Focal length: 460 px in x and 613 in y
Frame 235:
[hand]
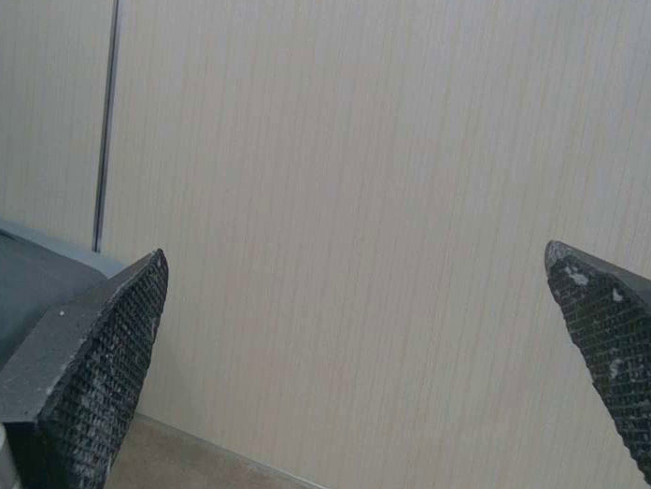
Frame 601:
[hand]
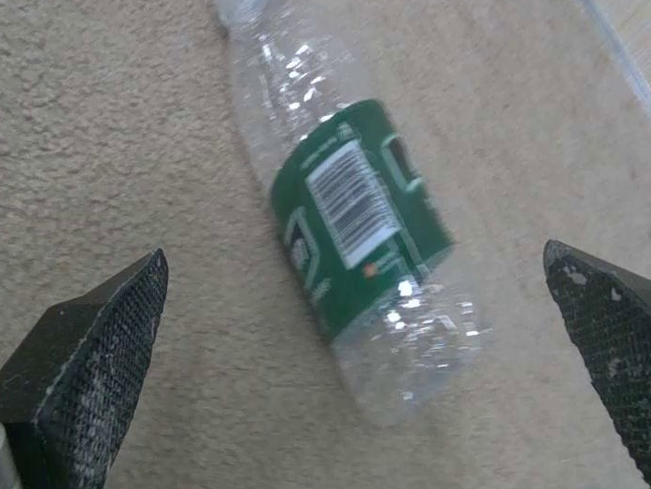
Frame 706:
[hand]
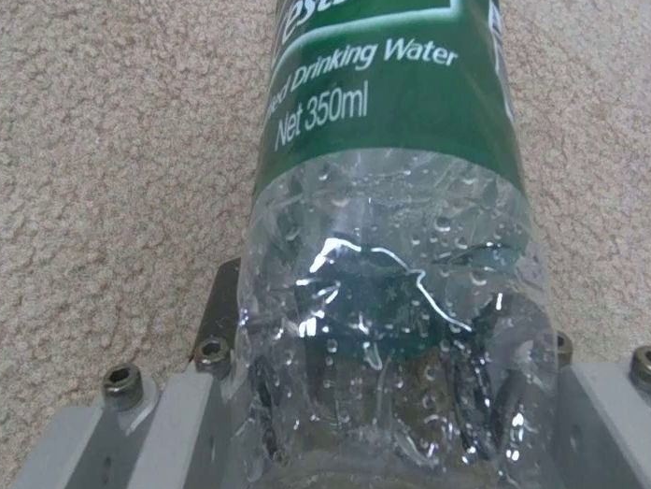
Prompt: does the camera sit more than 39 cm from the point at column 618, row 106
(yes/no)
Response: no

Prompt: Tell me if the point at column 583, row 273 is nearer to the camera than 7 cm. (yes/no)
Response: no

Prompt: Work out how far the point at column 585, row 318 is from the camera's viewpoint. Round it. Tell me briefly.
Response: Roughly 15 cm from the viewpoint.

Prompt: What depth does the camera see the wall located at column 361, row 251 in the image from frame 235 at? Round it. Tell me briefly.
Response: Estimated at 97 cm.

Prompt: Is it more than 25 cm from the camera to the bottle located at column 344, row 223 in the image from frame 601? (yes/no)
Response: no

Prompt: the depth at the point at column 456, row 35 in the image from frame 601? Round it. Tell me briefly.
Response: Approximately 36 cm.

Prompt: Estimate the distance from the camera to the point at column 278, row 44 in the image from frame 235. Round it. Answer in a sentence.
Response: The camera is 96 cm from the point at column 278, row 44 in the image from frame 235.

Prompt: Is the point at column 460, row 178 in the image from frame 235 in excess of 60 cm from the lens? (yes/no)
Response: yes

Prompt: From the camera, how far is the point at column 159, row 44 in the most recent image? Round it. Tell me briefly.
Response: 15 cm, roughly.

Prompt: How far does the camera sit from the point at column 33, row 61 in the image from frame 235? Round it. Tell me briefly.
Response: Close to 107 cm.

